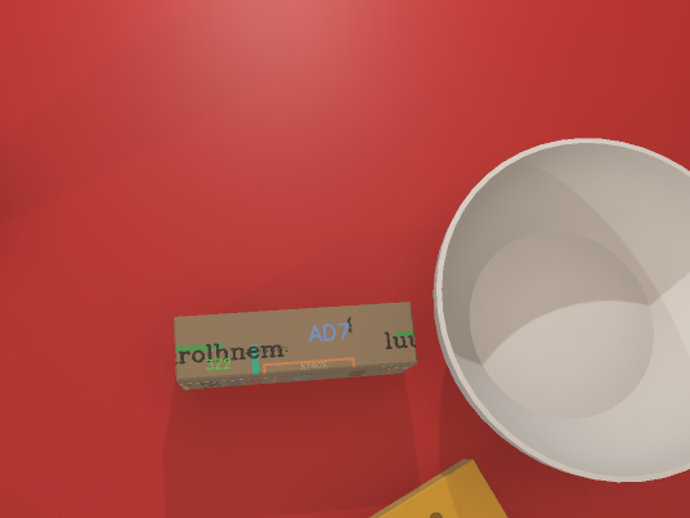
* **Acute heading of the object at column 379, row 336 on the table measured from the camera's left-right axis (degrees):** 5
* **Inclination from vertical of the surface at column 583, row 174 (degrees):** 27
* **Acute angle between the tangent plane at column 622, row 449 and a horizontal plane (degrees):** 56
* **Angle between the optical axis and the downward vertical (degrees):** 18
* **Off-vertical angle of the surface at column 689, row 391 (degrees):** 36
